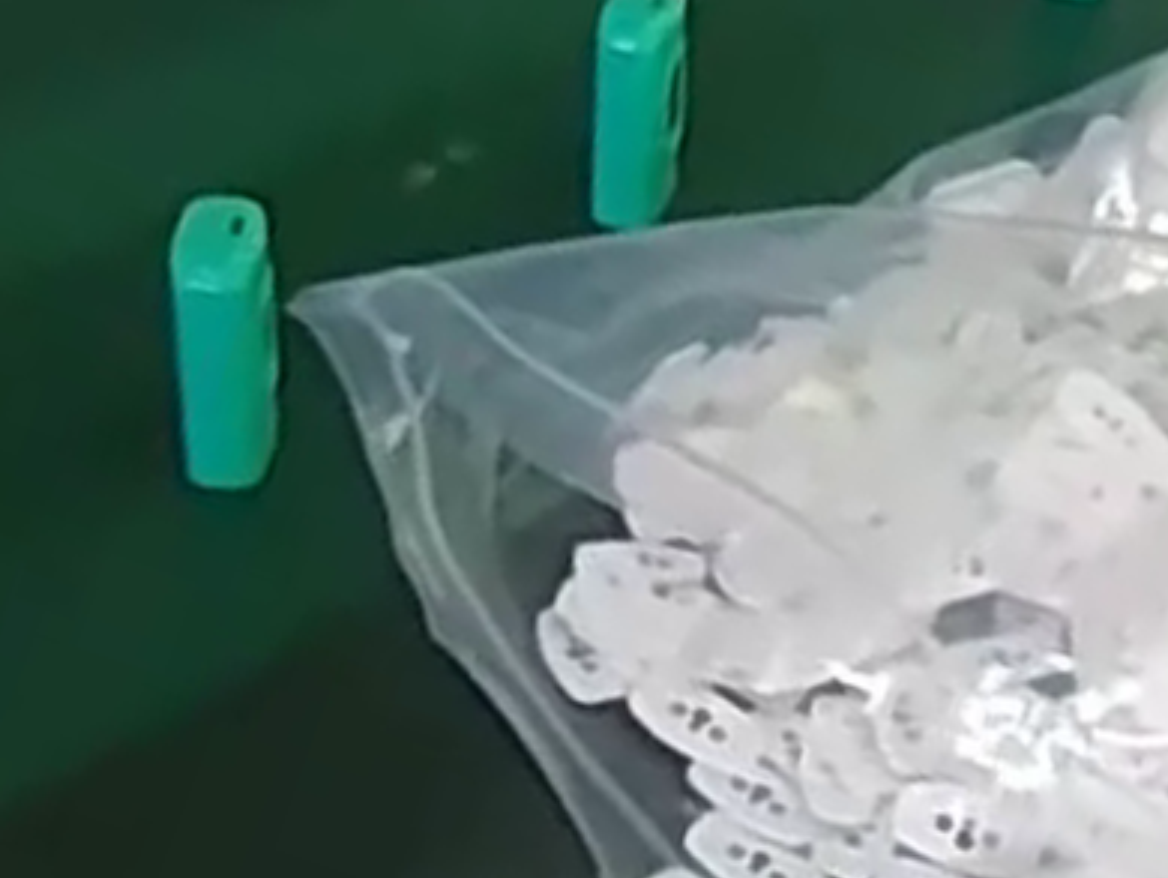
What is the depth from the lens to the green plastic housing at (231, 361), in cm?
58.7
